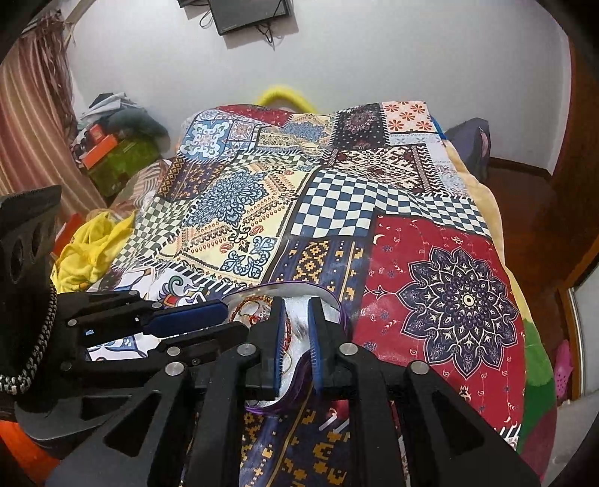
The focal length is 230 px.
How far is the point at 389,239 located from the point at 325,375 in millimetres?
166

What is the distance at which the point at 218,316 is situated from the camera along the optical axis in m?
0.14

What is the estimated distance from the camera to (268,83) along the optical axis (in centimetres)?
105.9

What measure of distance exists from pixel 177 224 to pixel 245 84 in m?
1.18

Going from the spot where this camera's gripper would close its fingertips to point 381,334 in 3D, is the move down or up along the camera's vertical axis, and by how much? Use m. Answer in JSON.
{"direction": "down", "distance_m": 0.027}

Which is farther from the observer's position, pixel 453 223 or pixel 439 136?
pixel 439 136

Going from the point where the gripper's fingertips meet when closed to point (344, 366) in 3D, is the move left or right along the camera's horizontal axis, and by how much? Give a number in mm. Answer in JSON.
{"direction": "right", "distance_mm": 17}

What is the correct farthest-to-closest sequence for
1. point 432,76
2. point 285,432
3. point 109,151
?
point 109,151
point 432,76
point 285,432

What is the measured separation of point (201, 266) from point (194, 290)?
0.03 m

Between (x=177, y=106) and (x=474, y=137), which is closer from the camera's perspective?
(x=474, y=137)

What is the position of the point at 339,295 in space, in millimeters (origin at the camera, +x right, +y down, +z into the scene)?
(39, 39, 186)

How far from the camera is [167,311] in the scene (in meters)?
0.12

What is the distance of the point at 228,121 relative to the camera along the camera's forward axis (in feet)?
1.73

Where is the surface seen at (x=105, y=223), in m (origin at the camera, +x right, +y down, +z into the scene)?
(-0.593, -0.078, 0.557)

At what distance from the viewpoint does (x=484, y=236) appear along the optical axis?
19.9 centimetres

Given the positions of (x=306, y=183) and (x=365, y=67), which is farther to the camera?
(x=365, y=67)

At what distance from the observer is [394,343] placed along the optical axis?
0.469ft

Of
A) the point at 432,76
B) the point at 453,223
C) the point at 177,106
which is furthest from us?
the point at 177,106

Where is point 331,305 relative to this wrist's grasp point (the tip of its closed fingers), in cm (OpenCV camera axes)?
(2.5, 0.2, 2.0)

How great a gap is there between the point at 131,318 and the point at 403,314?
0.19 m

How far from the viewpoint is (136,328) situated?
0.12 meters

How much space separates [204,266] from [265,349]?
189mm

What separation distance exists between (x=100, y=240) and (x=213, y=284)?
56.3cm

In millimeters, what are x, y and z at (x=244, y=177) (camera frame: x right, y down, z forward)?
(-72, -106, 334)

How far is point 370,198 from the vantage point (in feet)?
0.84

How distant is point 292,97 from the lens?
1095 mm

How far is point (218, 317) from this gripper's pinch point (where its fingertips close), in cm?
5.4
